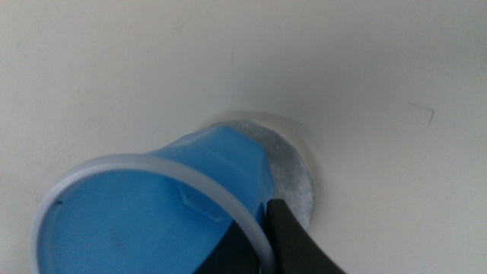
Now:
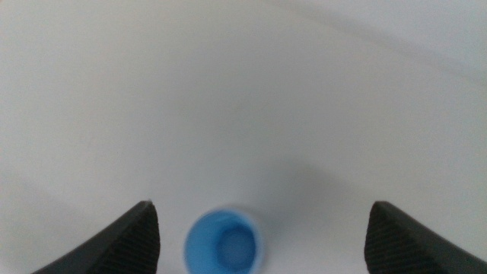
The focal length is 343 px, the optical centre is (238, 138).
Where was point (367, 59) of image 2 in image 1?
out of view
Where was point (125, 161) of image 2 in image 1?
[20, 67]
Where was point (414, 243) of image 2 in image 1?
on the gripper
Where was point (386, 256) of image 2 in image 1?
on the gripper
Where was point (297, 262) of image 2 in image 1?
[362, 197]
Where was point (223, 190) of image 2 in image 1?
[203, 88]
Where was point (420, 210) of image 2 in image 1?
out of view
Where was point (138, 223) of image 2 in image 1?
on the gripper
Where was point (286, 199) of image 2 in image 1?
[326, 82]
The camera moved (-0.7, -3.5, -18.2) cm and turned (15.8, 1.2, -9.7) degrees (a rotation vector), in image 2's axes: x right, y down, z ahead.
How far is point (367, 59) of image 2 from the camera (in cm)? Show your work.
Match in image 1: out of view, so can't triangulate
Depth by eye ≈ 40.4 cm
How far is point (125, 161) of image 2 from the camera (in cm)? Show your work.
Match in image 1: (20, 67)
Lens distortion: small
Without the rotation = (20, 67) rotated by (-15.8, -1.2, 9.7) degrees = (24, 126)
Disparity in x = 24 - 125 = -101 px
Pixels from centre = 24 - 238 = -214 px
Depth = (focal length * move right - pixels from centre * move ahead) / disparity = (343 * (-0.7) - (-214) * (-18.2)) / (-101) = (-240.1 - 3894.8) / (-101) = -4134.9 / (-101) = 40.9 cm
